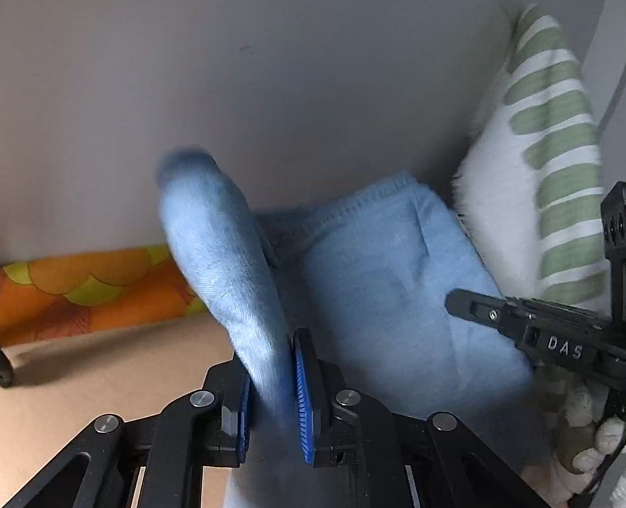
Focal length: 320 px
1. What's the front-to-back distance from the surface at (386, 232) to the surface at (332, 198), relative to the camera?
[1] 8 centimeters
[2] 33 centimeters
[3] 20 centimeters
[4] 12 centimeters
4
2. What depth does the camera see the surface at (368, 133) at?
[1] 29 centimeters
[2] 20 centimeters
1
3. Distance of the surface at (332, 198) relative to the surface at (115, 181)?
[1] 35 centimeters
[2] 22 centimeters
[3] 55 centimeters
2
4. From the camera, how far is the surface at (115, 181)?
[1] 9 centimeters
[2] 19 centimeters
2
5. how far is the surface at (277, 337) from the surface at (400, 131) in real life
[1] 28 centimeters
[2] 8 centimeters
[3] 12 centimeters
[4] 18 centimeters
1
